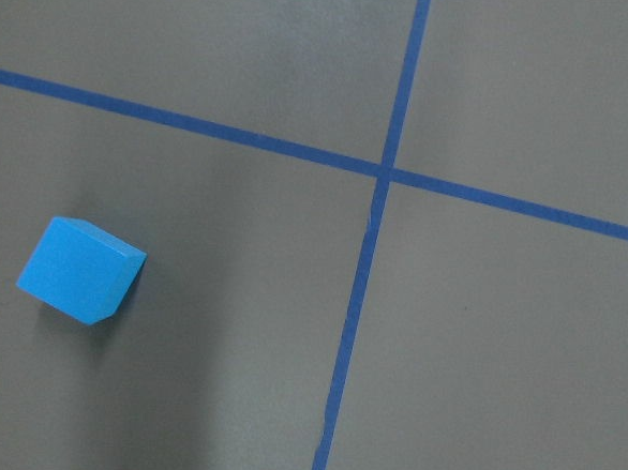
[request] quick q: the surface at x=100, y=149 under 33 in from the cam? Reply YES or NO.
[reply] YES
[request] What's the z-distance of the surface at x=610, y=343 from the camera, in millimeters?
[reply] 388 mm
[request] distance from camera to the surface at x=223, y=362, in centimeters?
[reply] 35.9 cm
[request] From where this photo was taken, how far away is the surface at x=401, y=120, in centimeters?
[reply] 37.3 cm
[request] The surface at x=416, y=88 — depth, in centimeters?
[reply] 37.5 cm
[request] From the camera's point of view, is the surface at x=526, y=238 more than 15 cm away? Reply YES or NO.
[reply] YES
